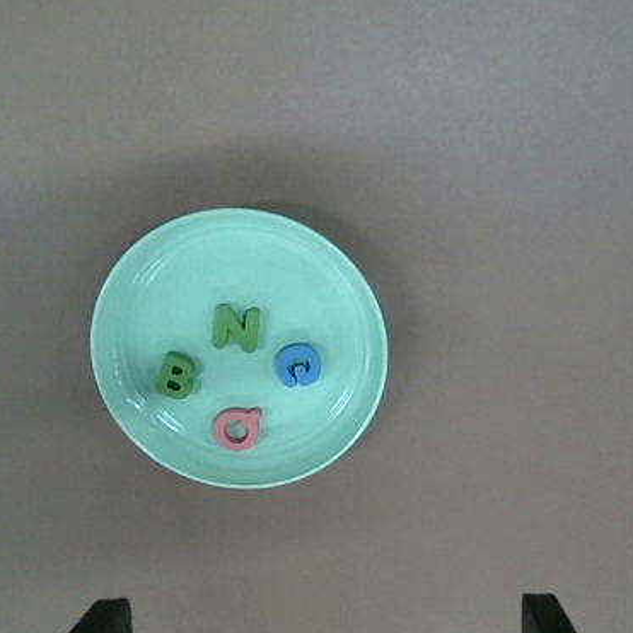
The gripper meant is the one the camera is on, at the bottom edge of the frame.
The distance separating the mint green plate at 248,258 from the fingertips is 31.6 cm.
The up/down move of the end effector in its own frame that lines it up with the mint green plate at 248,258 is 10.0 cm up.
